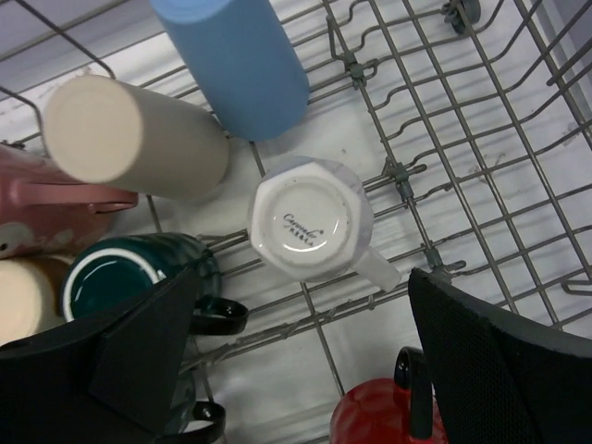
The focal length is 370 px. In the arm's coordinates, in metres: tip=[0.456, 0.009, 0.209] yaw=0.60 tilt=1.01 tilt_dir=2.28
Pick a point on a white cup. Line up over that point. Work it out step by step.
White cup: pixel (311, 217)
Spot straight below the gripper: (315, 272)
Error right in the picture: about -0.001 m
Error up in the picture: about 0.029 m
Picture right, in the arm's axes = (cos(yaw), sin(yaw)) = (cos(0.60), sin(0.60)) = (0.825, 0.565)
Picture up, in the arm's axes = (-sin(yaw), cos(yaw)) = (-0.565, 0.825)
Move = error right * picture right + error up * picture up = -0.001 * (0.825, 0.565) + 0.029 * (-0.565, 0.825) = (-0.017, 0.023) m
Target = tip + move = (0.456, 0.009) + (-0.017, 0.023) = (0.439, 0.032) m
Distance to move = sqrt((-0.017)^2 + 0.023^2) = 0.029 m
Lined up already (within 0.02 m)? 0.029 >= 0.02, so no
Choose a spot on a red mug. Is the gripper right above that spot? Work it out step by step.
Red mug: pixel (385, 411)
Spot straight below the gripper: (315, 272)
Error right in the picture: about 0.039 m
Error up in the picture: about -0.090 m
Picture right, in the arm's axes = (cos(yaw), sin(yaw)) = (cos(0.60), sin(0.60)) = (0.825, 0.565)
Picture up, in the arm's axes = (-sin(yaw), cos(yaw)) = (-0.565, 0.825)
Move = error right * picture right + error up * picture up = 0.039 * (0.825, 0.565) + (-0.090) * (-0.565, 0.825) = (0.083, -0.052) m
Target = tip + move = (0.456, 0.009) + (0.083, -0.052) = (0.539, -0.043) m
Distance to move = sqrt(0.083^2 + (-0.052)^2) = 0.098 m
Lined up (within 0.02 m)? 0.098 >= 0.02, so no
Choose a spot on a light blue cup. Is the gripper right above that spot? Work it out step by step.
Light blue cup: pixel (233, 45)
Spot straight below the gripper: (315, 272)
Error right in the picture: about -0.048 m
Error up in the picture: about 0.133 m
Picture right, in the arm's axes = (cos(yaw), sin(yaw)) = (cos(0.60), sin(0.60)) = (0.825, 0.565)
Picture up, in the arm's axes = (-sin(yaw), cos(yaw)) = (-0.565, 0.825)
Move = error right * picture right + error up * picture up = -0.048 * (0.825, 0.565) + 0.133 * (-0.565, 0.825) = (-0.115, 0.083) m
Target = tip + move = (0.456, 0.009) + (-0.115, 0.083) = (0.341, 0.092) m
Distance to move = sqrt((-0.115)^2 + 0.083^2) = 0.142 m
Lined up (within 0.02 m)? 0.142 >= 0.02, so no
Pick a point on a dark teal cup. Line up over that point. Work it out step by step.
Dark teal cup: pixel (117, 268)
Spot straight below the gripper: (315, 272)
Error right in the picture: about -0.130 m
Error up in the picture: about 0.002 m
Picture right, in the arm's axes = (cos(yaw), sin(yaw)) = (cos(0.60), sin(0.60)) = (0.825, 0.565)
Picture up, in the arm's axes = (-sin(yaw), cos(yaw)) = (-0.565, 0.825)
Move = error right * picture right + error up * picture up = -0.130 * (0.825, 0.565) + 0.002 * (-0.565, 0.825) = (-0.108, -0.072) m
Target = tip + move = (0.456, 0.009) + (-0.108, -0.072) = (0.348, -0.063) m
Distance to move = sqrt((-0.108)^2 + (-0.072)^2) = 0.130 m
Lined up already (within 0.02 m)? 0.130 >= 0.02, so no
